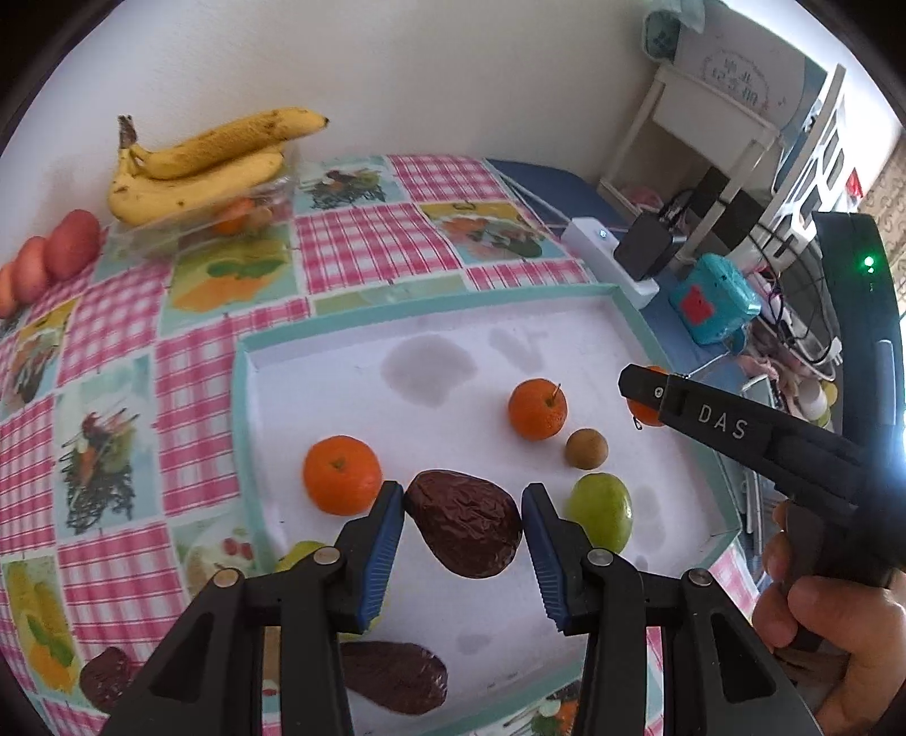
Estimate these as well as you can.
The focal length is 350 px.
1. Picture this frame reflected across its vertical center line. On which side of the green fruit @ <602, 513>, left or right, does the wrinkled dark brown fruit @ <464, 523> land?
A. left
B. right
B.
2. If the wrinkled dark brown fruit @ <464, 523> is struck on the side facing toward the green fruit @ <602, 513>, which way does it get knocked from the camera's view, left or right?
A. right
B. left
B.
3. Would the wrinkled dark brown fruit @ <464, 523> lead if the wrinkled dark brown fruit @ <464, 523> and the small brown fruit @ <586, 448> got reeled in toward the camera together?
A. yes
B. no
A.
4. If the small brown fruit @ <586, 448> and the wrinkled dark brown fruit @ <464, 523> were towed in a line straight toward the camera, would the wrinkled dark brown fruit @ <464, 523> be in front?
A. no
B. yes
B.
